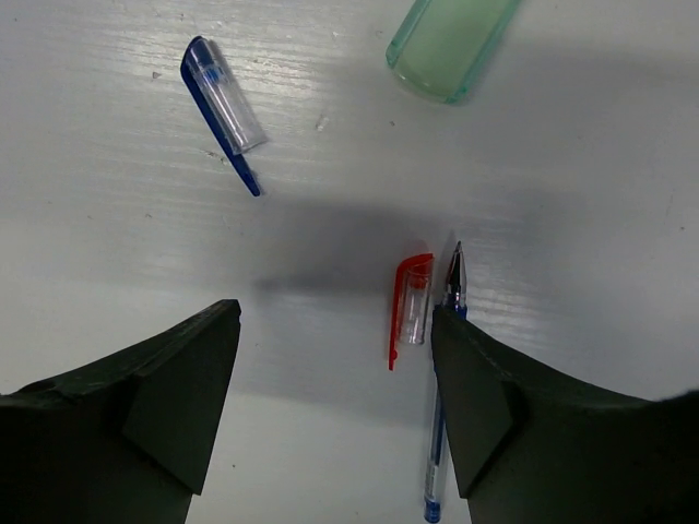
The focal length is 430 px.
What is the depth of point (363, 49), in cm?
13.4
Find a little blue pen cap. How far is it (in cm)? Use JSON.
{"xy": [204, 71], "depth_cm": 13.2}
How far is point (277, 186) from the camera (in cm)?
15.0
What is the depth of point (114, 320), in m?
0.172
